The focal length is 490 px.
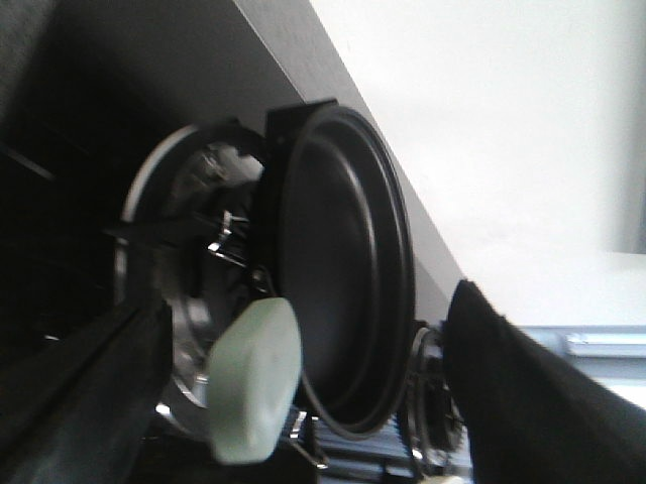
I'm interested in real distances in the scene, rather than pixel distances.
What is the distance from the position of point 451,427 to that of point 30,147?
554 millimetres

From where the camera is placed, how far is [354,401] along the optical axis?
10.97 inches

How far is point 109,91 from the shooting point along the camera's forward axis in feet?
0.769

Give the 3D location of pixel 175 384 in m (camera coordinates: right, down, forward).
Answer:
(-0.071, 0.079, 0.239)

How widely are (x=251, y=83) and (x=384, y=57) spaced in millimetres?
186

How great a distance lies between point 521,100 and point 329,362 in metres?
0.364

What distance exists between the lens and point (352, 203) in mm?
316

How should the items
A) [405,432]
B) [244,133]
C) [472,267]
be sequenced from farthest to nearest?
[472,267] > [405,432] > [244,133]

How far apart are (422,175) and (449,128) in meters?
0.109

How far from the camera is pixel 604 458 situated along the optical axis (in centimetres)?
6.5

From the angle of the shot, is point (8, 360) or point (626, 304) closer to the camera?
point (8, 360)

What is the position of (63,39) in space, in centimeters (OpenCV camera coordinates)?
(-11.2, -7.7, 21.5)

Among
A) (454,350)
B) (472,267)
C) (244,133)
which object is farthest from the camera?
(472,267)

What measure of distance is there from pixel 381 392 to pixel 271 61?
248mm

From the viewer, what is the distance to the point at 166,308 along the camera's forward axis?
10.1 cm

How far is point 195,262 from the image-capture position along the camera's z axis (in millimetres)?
242

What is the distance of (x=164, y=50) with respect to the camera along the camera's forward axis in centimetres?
27.2

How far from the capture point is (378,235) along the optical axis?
0.330 metres

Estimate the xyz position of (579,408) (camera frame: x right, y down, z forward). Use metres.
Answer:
(0.036, 0.027, 0.071)

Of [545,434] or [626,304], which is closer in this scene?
[545,434]

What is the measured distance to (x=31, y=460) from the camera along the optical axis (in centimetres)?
6.0

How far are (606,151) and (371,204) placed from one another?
37.7 centimetres

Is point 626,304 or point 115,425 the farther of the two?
point 626,304
